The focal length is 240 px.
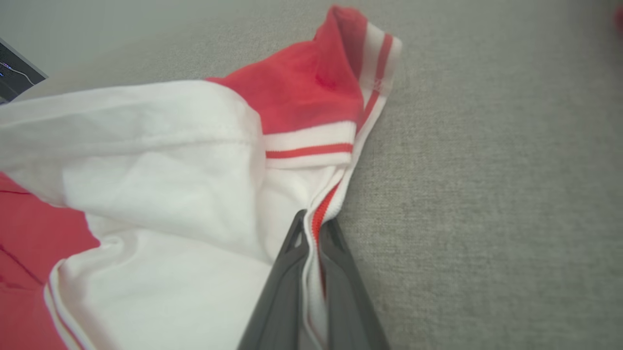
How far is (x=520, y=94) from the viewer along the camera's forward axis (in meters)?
0.10

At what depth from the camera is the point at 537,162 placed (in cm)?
8.8

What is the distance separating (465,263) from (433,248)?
0.035 ft

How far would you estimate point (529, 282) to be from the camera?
0.07 metres

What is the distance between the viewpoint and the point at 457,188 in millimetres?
91

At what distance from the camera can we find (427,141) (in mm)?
105

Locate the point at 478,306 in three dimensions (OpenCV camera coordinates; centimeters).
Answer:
(5.3, 3.6, 7.4)

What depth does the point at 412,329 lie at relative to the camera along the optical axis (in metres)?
0.08

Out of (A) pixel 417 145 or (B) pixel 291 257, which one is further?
(A) pixel 417 145

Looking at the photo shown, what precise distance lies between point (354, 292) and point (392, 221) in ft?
0.13

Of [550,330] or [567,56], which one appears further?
[567,56]

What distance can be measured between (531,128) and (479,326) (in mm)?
82

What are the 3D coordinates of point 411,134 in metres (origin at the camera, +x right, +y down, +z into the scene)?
(0.046, -0.026, 0.108)

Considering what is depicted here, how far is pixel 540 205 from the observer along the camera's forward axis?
0.265 ft

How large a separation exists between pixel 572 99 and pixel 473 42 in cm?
5.9

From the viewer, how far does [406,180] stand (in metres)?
0.10

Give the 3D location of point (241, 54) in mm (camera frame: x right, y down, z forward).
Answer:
(-56, -112, 192)

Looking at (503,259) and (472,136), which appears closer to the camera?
(503,259)

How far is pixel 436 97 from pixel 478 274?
83 millimetres

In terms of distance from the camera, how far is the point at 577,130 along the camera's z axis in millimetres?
89
